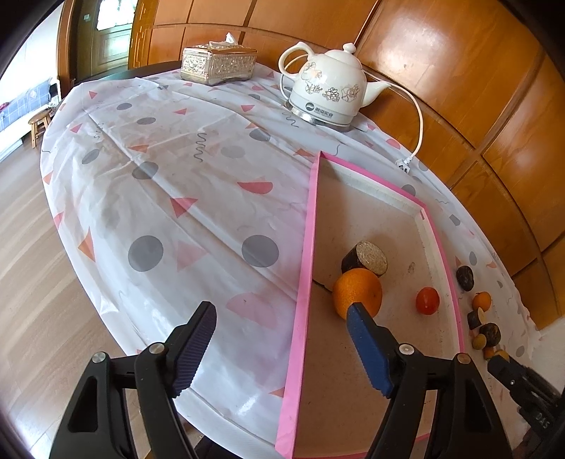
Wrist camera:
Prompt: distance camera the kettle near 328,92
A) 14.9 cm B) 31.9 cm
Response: B

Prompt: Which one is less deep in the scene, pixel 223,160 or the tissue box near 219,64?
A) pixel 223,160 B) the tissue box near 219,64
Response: A

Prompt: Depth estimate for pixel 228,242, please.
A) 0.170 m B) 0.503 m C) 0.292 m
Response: A

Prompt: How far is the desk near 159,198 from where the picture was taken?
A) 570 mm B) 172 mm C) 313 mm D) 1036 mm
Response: B

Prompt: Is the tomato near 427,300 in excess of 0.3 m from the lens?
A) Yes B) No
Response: B

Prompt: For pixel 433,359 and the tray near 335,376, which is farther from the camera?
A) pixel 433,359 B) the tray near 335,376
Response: B

